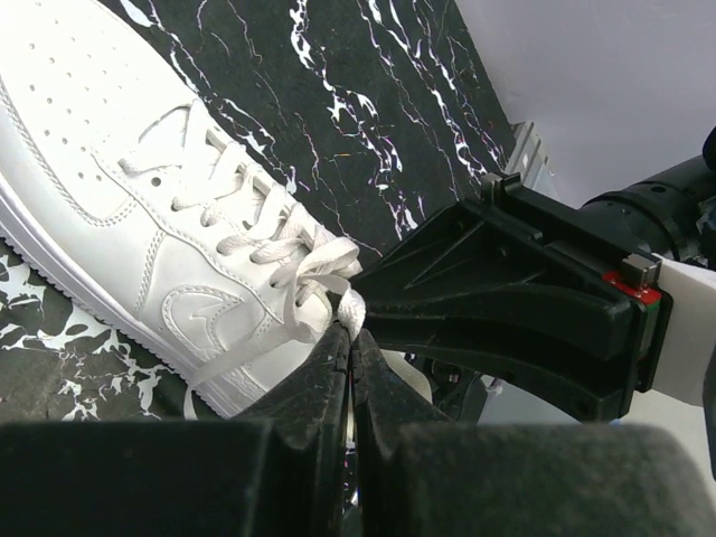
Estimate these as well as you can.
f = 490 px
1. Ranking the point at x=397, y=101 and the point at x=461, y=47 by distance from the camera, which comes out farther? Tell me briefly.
Probably the point at x=461, y=47.
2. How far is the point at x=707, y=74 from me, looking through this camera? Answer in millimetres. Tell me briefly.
Looks like 507 millimeters.
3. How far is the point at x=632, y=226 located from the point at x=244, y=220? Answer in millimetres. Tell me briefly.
Somewhere around 165 millimeters.
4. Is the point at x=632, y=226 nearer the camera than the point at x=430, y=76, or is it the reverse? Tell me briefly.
Closer: the point at x=632, y=226
